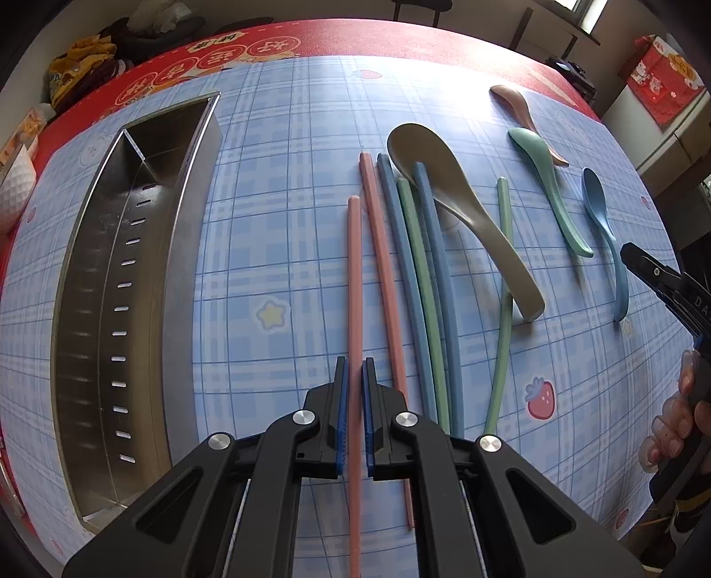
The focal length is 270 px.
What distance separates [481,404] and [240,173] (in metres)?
0.20

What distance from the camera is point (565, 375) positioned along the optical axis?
0.436ft

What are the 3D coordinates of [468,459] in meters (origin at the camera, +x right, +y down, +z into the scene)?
(0.034, 0.048, 0.064)

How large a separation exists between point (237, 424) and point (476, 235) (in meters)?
0.16

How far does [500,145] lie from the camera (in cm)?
18.9

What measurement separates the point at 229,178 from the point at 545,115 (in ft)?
1.21

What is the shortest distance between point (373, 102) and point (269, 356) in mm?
213

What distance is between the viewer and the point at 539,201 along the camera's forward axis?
0.17 m

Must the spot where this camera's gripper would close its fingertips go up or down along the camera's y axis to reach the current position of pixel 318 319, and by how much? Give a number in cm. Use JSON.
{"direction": "up", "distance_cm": 2.3}

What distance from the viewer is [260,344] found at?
5.07 inches

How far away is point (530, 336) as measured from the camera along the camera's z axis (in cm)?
13.9

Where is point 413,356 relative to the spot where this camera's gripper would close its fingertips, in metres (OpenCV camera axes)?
(0.030, -0.004, 0.002)

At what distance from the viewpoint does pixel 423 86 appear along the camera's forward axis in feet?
0.68

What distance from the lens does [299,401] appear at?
12.2 cm

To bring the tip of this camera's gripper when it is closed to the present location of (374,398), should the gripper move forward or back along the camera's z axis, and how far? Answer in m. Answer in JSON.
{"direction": "back", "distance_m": 0.041}

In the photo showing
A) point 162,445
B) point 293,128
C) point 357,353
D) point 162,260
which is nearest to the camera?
point 162,445

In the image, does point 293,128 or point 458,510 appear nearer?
point 458,510

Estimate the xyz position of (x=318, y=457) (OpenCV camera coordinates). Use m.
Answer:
(-0.010, 0.044, 0.065)

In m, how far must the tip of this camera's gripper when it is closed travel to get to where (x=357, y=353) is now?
0.008

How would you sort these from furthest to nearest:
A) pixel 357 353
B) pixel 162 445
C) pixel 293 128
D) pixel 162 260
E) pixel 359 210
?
pixel 293 128
pixel 359 210
pixel 357 353
pixel 162 260
pixel 162 445

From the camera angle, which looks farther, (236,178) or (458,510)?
(236,178)

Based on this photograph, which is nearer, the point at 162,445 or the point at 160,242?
the point at 162,445

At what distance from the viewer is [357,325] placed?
13.3 centimetres

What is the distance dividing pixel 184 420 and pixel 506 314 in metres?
0.17

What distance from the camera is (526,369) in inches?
5.25

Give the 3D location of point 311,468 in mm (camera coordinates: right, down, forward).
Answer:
(-11, 48, 64)

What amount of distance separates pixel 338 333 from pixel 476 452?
87 millimetres
